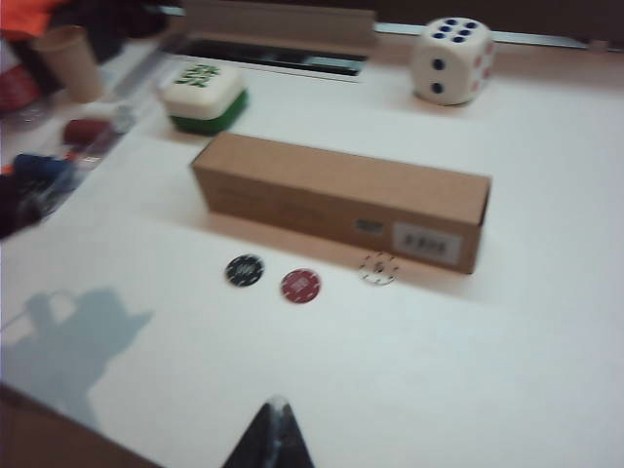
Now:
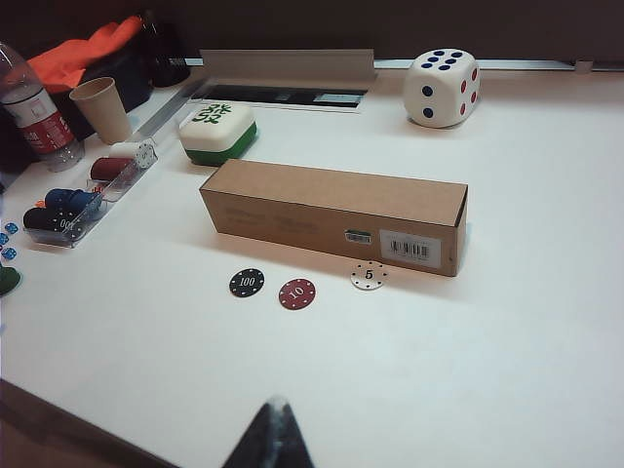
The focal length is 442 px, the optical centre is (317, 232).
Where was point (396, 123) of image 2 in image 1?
[400, 96]
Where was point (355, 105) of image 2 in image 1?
[355, 73]
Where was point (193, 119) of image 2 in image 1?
[177, 81]
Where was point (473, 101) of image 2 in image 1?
[485, 78]
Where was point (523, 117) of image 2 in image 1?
[535, 98]
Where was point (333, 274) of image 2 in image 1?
[341, 266]
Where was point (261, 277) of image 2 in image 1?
[261, 265]
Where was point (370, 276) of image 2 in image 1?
[380, 269]
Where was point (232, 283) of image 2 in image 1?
[228, 270]
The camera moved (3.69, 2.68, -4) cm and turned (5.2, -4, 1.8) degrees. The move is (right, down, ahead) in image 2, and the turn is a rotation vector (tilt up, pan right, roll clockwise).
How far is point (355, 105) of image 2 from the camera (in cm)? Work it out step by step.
In image 1: (355, 73)
Lens distortion: small
With the camera's turn undone = (355, 73) rotated by (-5.2, 4, -1.8) degrees = (381, 114)
Shift in x = 381 - 355 = 26 px
Pixels from centre = 381 - 317 = 64 px
Depth = (focal length × move right - pixels from centre × move ahead) / shift = (442 × 3.69 - 64 × (-4)) / 26 = (1630.98 - (-256)) / 26 = 1886.98 / 26 = 72.6 cm
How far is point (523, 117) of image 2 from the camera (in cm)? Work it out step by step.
In image 1: (535, 98)
Lens distortion: small
With the camera's turn undone = (535, 98) rotated by (-5.2, 4, -1.8) degrees = (565, 129)
Shift in x = 565 - 523 = 42 px
Pixels from centre = 565 - 317 = 248 px
Depth = (focal length × move right - pixels from centre × move ahead) / shift = (442 × 3.69 - 248 × (-4)) / 42 = (1630.98 - (-992)) / 42 = 2622.98 / 42 = 62.5 cm
